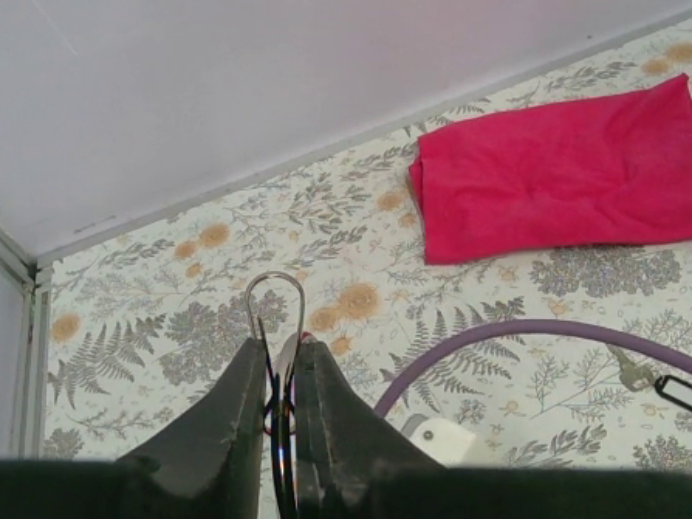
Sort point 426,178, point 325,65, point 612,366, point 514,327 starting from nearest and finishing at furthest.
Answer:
1. point 612,366
2. point 514,327
3. point 426,178
4. point 325,65

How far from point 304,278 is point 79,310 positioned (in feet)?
0.95

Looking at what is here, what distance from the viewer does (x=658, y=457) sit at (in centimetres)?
48.7

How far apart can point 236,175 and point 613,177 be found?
454 mm

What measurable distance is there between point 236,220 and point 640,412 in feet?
1.59

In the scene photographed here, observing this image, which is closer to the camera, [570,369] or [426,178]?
[570,369]

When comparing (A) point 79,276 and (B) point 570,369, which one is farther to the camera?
(A) point 79,276

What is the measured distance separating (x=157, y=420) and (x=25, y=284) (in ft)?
1.14

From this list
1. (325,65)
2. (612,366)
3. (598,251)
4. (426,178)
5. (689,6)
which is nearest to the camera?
(612,366)

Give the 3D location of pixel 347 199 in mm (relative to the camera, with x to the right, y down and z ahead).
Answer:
(1, -73, 736)

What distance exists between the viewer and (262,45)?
69.1 cm

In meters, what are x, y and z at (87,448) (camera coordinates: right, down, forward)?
(-0.273, 0.199, 0.606)

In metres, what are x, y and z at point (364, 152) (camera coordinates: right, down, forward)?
(0.022, -0.136, 0.780)

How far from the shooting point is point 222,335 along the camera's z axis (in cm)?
65.0

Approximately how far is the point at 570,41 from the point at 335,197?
37.3 cm

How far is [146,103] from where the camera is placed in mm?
700

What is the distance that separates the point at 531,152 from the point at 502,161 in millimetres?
34

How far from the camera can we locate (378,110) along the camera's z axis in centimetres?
80.6

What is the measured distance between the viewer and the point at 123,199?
79.1 centimetres

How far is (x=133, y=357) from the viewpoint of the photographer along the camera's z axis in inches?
25.88

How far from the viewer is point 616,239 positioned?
1.982 feet

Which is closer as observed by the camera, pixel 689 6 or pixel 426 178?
pixel 426 178

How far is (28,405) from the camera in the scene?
658 mm
